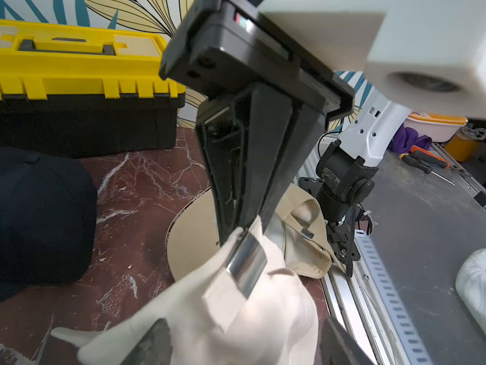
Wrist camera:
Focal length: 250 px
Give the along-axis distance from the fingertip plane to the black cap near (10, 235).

158 millimeters

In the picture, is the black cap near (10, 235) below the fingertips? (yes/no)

No

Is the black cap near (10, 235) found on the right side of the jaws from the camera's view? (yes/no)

No

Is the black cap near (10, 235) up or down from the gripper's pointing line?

Down

